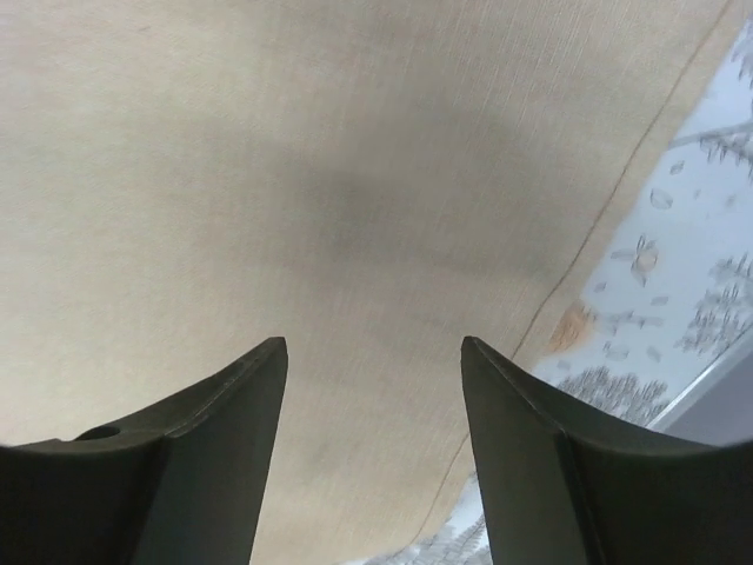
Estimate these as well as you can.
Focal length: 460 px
Is the gripper's aim off the fabric at <372, 183> by no more than 0.01 meters? Yes or no?
Answer:
No
What distance separates the fabric at <372, 183> from the camera? No need to be exact.
Answer:
The fabric at <372, 183> sits about 0.16 meters away.
